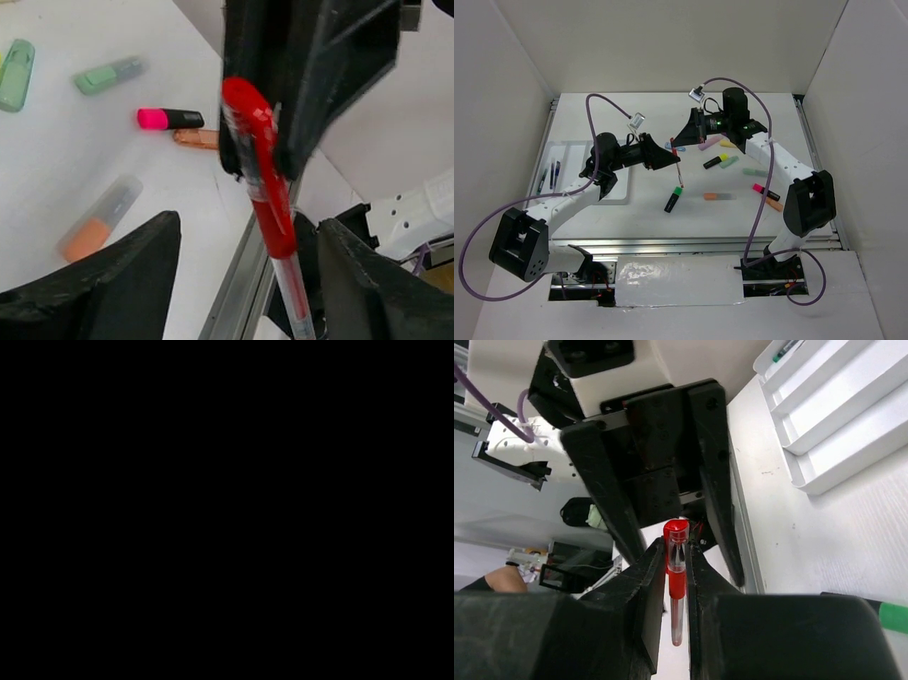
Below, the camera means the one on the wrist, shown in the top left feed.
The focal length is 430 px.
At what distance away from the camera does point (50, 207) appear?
391 mm

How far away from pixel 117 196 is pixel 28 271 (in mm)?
118

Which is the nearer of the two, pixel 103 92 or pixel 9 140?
pixel 9 140

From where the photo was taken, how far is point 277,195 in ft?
0.388

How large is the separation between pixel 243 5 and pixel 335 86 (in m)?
0.038

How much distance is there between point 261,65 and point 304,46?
18mm

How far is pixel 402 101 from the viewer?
708 millimetres

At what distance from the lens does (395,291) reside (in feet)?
0.259

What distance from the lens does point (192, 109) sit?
0.605 m

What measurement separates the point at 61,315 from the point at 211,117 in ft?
1.852

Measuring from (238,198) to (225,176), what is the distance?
3.4 centimetres

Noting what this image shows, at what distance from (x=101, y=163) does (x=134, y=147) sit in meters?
0.054

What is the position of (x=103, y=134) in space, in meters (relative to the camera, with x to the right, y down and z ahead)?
(-0.131, -0.038, 0.470)

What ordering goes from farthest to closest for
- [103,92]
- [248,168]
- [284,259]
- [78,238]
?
[103,92], [78,238], [284,259], [248,168]

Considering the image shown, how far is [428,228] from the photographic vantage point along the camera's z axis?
17.47 inches

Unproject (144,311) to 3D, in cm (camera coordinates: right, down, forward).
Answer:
(-2.1, 3.7, 11.4)

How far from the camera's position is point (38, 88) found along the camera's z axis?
0.438 m

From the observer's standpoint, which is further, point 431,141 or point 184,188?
point 431,141

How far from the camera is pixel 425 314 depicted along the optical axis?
0.204ft

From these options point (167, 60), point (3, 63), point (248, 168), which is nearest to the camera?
point (248, 168)

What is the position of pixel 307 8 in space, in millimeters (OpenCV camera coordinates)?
(21, -42, 110)

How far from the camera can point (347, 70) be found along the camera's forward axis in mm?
144

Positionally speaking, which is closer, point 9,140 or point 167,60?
point 9,140
